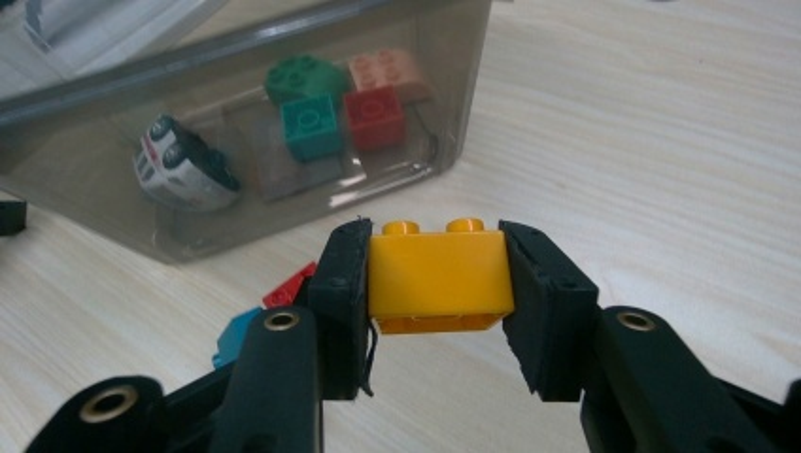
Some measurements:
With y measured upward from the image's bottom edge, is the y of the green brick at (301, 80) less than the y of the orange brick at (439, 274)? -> no
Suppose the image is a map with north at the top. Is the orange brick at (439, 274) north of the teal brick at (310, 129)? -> no
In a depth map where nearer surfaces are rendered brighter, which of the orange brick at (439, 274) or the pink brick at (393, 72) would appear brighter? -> the orange brick
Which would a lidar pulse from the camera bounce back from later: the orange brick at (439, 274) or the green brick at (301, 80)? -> the green brick
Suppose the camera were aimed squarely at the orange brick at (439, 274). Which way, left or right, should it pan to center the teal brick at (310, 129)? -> left
